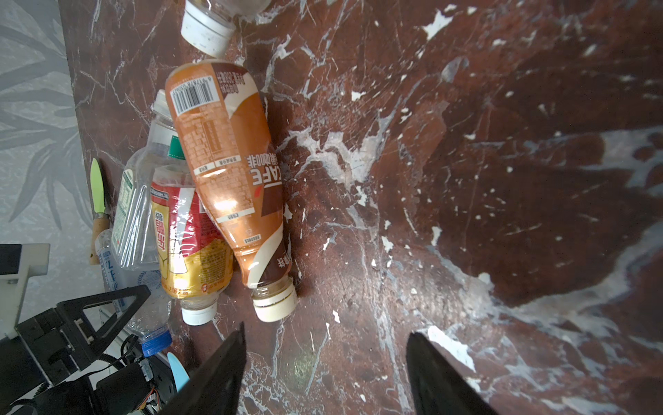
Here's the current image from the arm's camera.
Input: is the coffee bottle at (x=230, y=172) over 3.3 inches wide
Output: No
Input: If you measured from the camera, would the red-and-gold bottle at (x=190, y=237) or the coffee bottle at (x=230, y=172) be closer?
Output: The coffee bottle
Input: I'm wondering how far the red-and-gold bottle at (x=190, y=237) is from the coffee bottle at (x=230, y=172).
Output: Approximately 74 millimeters
